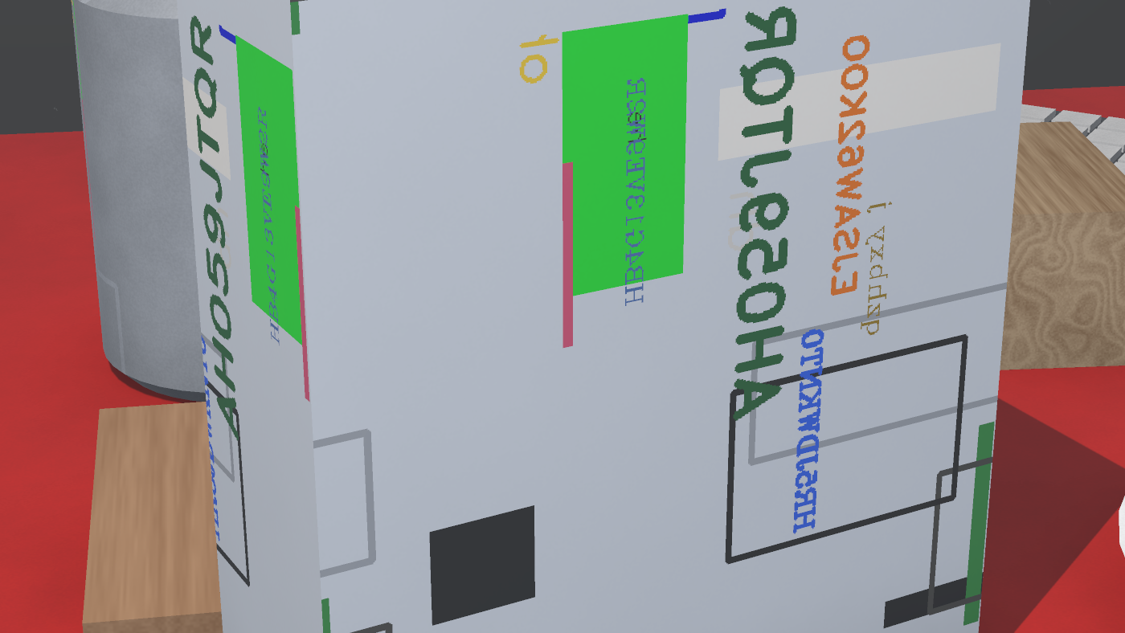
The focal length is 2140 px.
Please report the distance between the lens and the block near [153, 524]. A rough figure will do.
Roughly 20 in.
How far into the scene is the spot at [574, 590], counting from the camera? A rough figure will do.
Roughly 17 in.
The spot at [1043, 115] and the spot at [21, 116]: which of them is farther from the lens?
The spot at [21, 116].
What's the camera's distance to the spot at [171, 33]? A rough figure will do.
Roughly 24 in.
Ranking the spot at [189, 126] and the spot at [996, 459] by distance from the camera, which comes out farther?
The spot at [996, 459].
